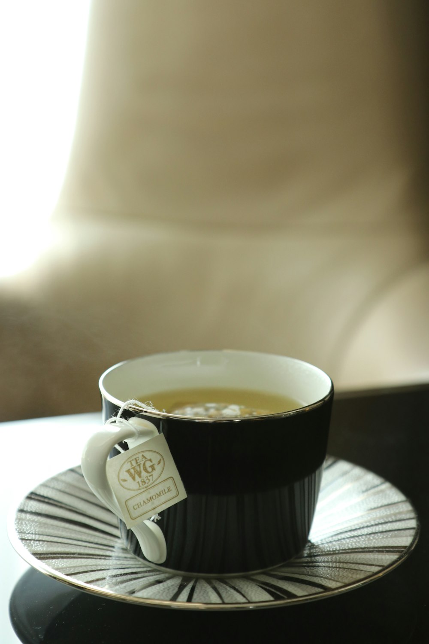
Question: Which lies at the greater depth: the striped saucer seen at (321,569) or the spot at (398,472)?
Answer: spot at (398,472)

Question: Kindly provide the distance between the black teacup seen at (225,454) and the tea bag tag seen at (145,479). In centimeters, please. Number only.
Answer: 3.0

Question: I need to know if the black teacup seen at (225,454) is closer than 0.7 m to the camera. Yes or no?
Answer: yes

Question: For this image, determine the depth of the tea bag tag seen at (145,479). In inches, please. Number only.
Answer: 14.7

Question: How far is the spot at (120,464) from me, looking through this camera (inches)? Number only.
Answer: 14.8

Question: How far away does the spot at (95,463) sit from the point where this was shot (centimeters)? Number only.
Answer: 36.6

